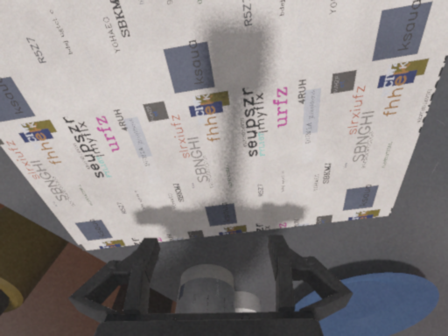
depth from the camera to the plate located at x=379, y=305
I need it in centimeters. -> The camera is 26.6 cm from the plate located at x=379, y=305.
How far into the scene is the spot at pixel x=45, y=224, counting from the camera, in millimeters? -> The camera is 190 mm from the spot at pixel x=45, y=224.
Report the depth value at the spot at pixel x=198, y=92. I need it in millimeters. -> Close to 131 mm.
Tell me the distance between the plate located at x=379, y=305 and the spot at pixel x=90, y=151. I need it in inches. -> It's about 14.6 in.
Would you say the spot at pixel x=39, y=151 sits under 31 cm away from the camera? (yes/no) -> Yes.
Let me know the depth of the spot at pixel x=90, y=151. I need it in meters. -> Approximately 0.152 m.
